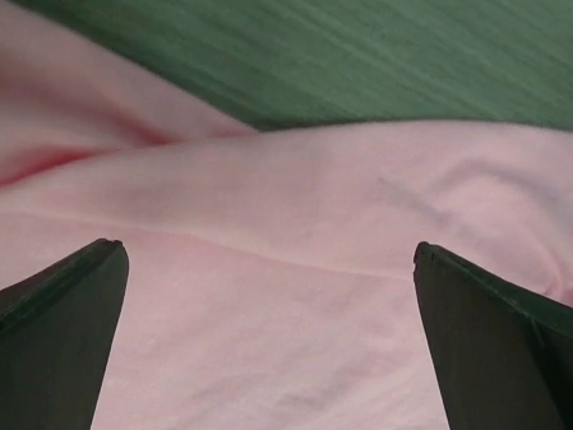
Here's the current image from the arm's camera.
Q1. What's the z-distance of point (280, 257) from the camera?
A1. ~23.1 cm

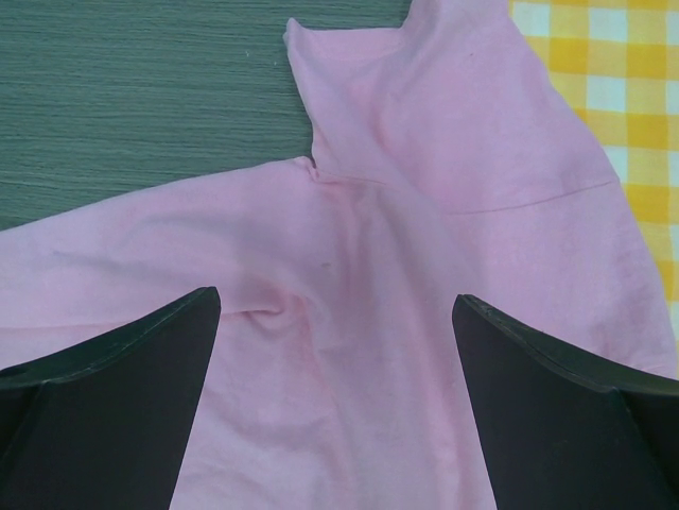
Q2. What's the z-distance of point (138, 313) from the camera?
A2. ~26.1 cm

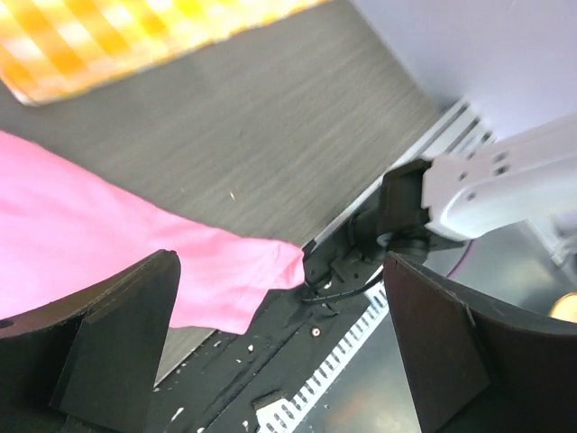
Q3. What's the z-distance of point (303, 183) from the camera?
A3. ~42.9 cm

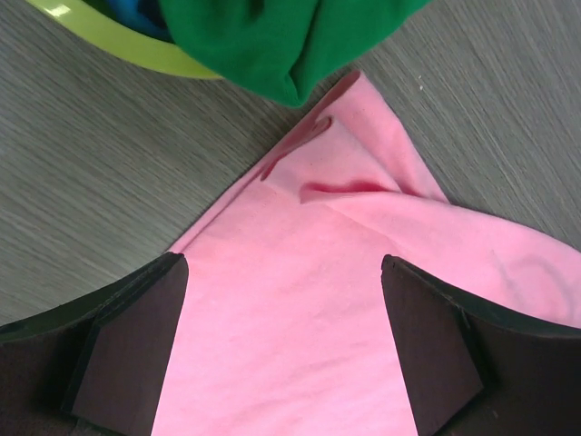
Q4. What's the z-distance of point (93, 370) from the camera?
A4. ~7.8 cm

